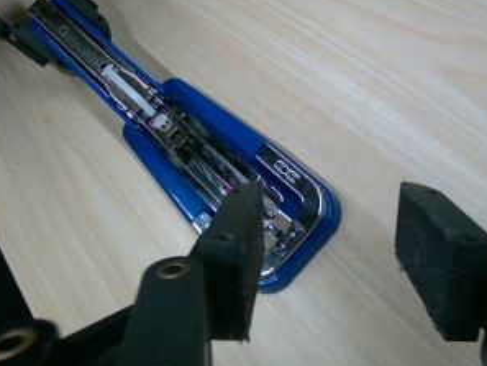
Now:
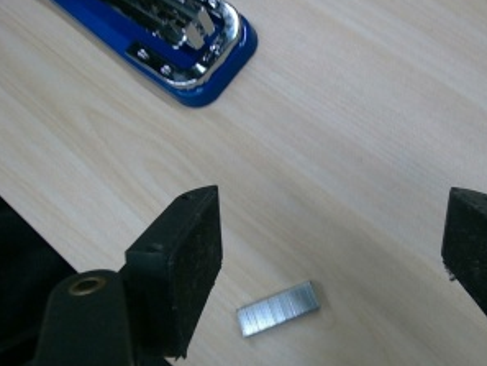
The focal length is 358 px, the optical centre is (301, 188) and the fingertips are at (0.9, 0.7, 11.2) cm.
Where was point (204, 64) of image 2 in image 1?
[282, 251]
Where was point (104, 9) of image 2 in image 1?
[180, 178]
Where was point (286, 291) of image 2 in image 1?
out of view
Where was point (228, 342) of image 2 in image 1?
out of view
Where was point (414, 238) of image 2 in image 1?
out of view
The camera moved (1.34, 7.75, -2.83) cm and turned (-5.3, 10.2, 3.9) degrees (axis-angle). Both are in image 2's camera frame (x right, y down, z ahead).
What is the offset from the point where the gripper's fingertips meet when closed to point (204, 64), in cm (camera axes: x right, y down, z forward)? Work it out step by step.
Same point in image 1: (282, 251)
Lens distortion: small
Without the rotation = (282, 251) rotated by (5.3, -10.2, -3.9) degrees = (221, 222)
Disparity in y = 222 - 64 = 158 px
Pixels from centre = 222 - 188 = 34 px
Depth = (focal length × move down - pixels from centre × move ahead) / disparity = (358 × 7.75 - 34 × (-2.83)) / 158 = (2774.5 - (-96.22)) / 158 = 2870.72 / 158 = 18.2 cm
Right of the camera = (x - centre x) × depth / focal length = (204 - 301) × 18.2 / 358 = -4.9 cm
Down from the camera = (y - centre y) × depth / focal length = (64 - 188) × 18.2 / 358 = -6.3 cm
From the fingertips = (right, down, depth) - fingertips = (-4.9, -6.3, 18.2) - (0.9, 0.7, 11.2) = (-5.8, -7.0, 7.0) cm
Between the fingers? no
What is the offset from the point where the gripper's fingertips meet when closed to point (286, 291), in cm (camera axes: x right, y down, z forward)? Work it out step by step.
Same point in image 1: out of view, so can't triangulate
Depth ≈ 16.1 cm
Right of the camera = (x - centre x) × depth / focal length = (286 - 301) × 16.1 / 358 = -0.7 cm
Down from the camera = (y - centre y) × depth / focal length = (291 - 188) × 16.1 / 358 = 4.6 cm
From the fingertips = (right, down, depth) - fingertips = (-0.7, 4.6, 16.1) - (0.9, 0.7, 11.2) = (-1.6, 3.9, 4.9) cm
Between the fingers? no
